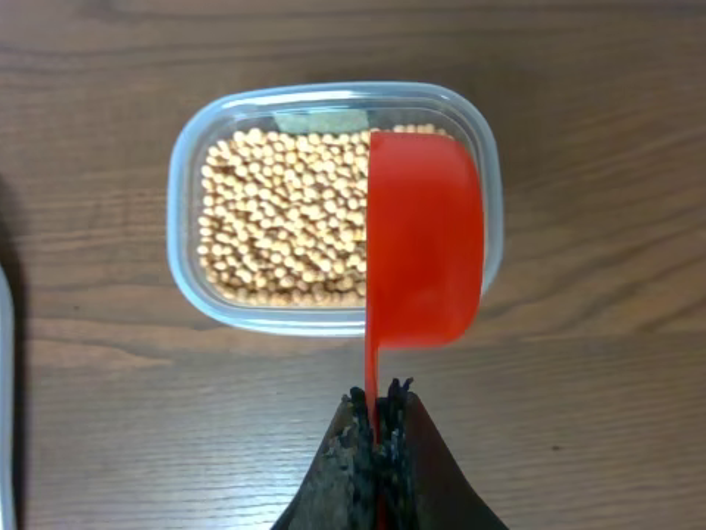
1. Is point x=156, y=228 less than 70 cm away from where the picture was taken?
Yes.
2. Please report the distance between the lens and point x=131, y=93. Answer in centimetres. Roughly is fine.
32 cm.
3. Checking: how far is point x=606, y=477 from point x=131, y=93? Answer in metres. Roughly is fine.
0.38 m.
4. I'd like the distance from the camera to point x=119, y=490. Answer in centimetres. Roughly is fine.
30 cm.
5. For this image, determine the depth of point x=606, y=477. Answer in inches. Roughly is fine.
11 in.
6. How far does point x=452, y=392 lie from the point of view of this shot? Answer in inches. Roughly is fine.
11 in.
